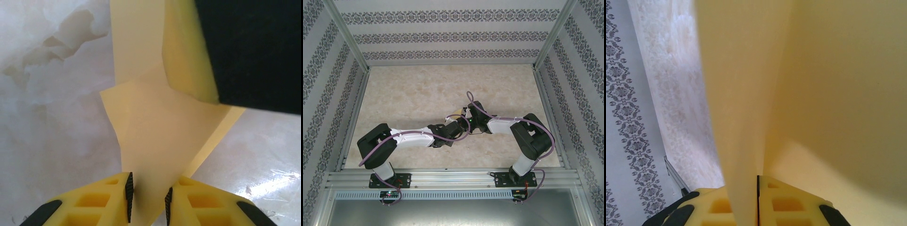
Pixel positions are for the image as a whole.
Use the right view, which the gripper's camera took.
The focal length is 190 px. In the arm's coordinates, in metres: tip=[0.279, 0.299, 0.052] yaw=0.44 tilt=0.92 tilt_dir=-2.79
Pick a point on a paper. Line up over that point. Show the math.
Paper: pixel (831, 94)
Where the gripper would land: (810, 155)
Gap right in the image ~ 0.009 m
Gap up in the image ~ 0.042 m
Image right, in the arm's axes = (cos(yaw), sin(yaw)) = (cos(0.44), sin(0.44)) = (0.905, 0.426)
Image up, in the arm's axes = (-sin(yaw), cos(yaw)) = (-0.426, 0.905)
Move = gap right * image right + gap up * image up = 0.009 * (0.905, 0.426) + 0.042 * (-0.426, 0.905) = (-0.010, 0.042) m
New position = tip + move = (0.279, 0.299) + (-0.010, 0.042) = (0.269, 0.341) m
Length of the move = sqrt((-0.010)**2 + 0.042**2) = 0.043 m
Lined up already (within 0.02 m)? 0.043 >= 0.02, so no
